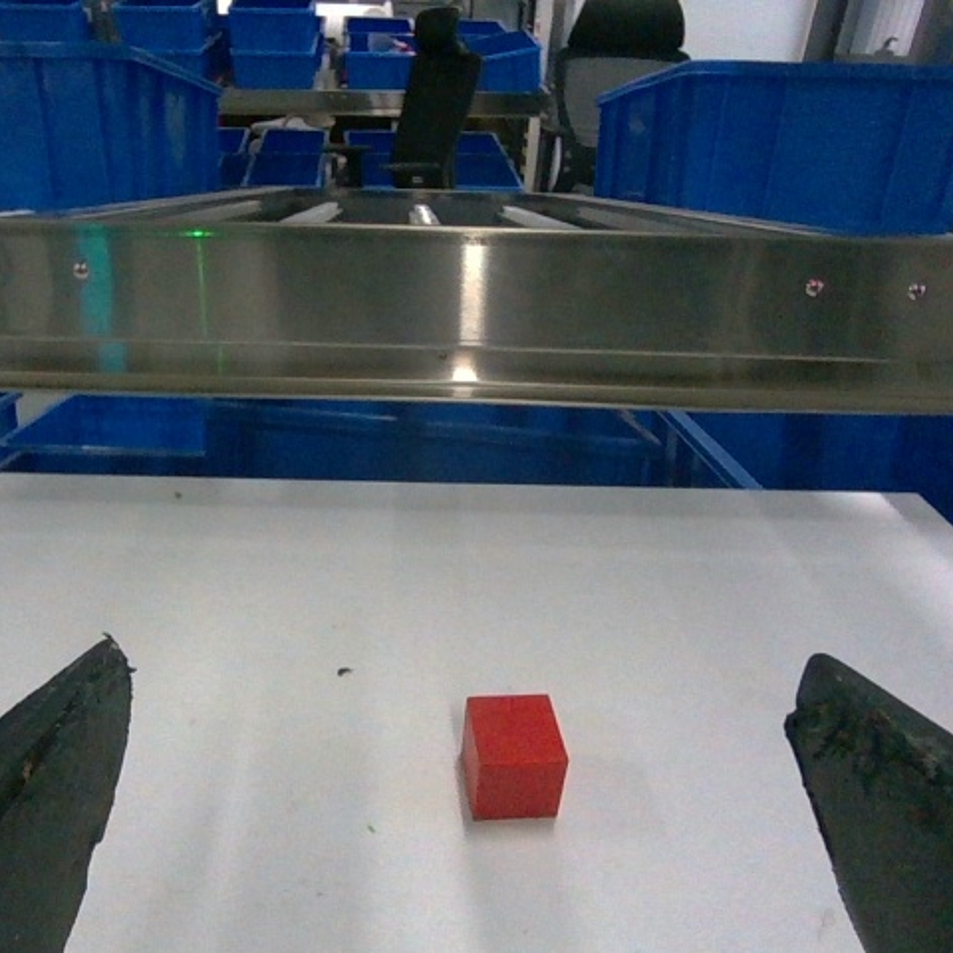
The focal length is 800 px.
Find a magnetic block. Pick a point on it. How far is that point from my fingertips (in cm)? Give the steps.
Where the fingertips would meet: pixel (463, 674), depth ~ 10.1 cm
Magnetic block: pixel (513, 755), depth ~ 30.7 cm
Forward = object depth - fingertip depth = 30.7 - 10.1 = 20.6 cm
Right of the fingertips ~ 3.7 cm
Down from the fingertips ~ 7.8 cm
Distance = sqrt(forward**2 + right**2 + down**2) = sqrt(20.6**2 + 3.7**2 + 7.8**2) = 22.3 cm
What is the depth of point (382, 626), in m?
0.42
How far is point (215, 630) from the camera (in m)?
0.42
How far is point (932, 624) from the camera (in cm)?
44.1
